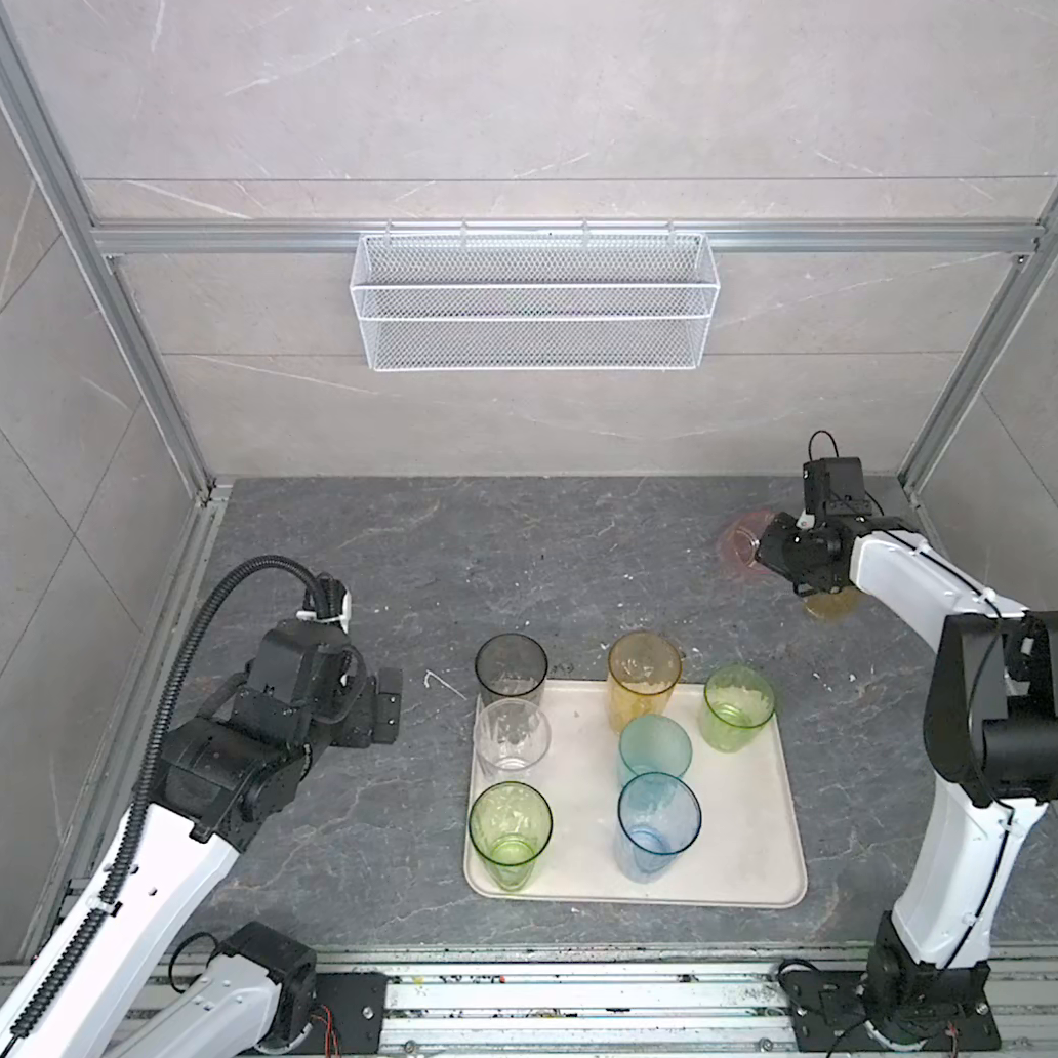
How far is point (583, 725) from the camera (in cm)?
95.5
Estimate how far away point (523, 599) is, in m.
1.083
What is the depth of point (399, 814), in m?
0.883
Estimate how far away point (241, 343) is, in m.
1.078
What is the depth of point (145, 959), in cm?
44.1
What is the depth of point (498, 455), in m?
1.238
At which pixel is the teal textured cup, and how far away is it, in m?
(650, 743), 0.892 m
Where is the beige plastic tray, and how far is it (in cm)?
(636, 815), 74.0 cm
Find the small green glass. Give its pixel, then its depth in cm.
(738, 699), 96.0 cm
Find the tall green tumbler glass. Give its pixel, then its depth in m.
(510, 833), 0.847 m
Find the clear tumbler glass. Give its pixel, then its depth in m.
(512, 734), 0.874 m
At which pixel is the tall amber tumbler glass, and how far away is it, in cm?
(640, 686), 83.0 cm
